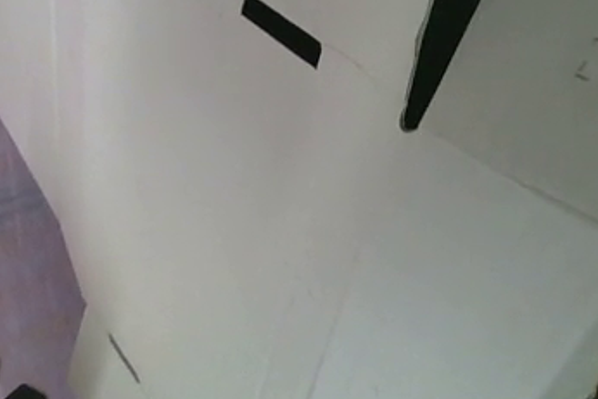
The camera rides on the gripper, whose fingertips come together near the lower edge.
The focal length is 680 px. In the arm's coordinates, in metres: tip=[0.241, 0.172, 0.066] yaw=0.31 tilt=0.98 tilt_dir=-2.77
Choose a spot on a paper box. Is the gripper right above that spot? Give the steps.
Paper box: pixel (351, 316)
Going straight down, the gripper lands at: (475, 273)
Offset right in the picture ≈ -0.024 m
Offset up in the picture ≈ -0.027 m
Picture right, in the arm's axes = (cos(yaw), sin(yaw)) = (cos(0.31), sin(0.31)) = (0.952, 0.305)
Picture up, in the arm's axes = (-sin(yaw), cos(yaw)) = (-0.305, 0.952)
Move = offset right × picture right + offset up × picture up = -0.024 × (0.952, 0.305) + (-0.027) × (-0.305, 0.952) = (-0.015, -0.033) m
New position = tip + move = (0.241, 0.172) + (-0.015, -0.033) = (0.226, 0.139) m
Length of the move = √((-0.015)² + (-0.033)²) = 0.036 m
Lined up (within 0.02 m)? 0.036 ≥ 0.02, so no
